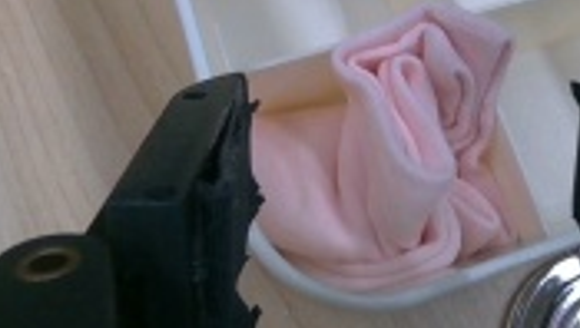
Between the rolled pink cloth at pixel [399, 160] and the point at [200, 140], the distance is 0.080 m.
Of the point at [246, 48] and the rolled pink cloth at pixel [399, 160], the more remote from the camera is the point at [246, 48].
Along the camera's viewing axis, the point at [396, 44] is 0.169 m out.
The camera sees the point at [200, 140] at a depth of 0.084 m.
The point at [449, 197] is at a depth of 0.172 m.
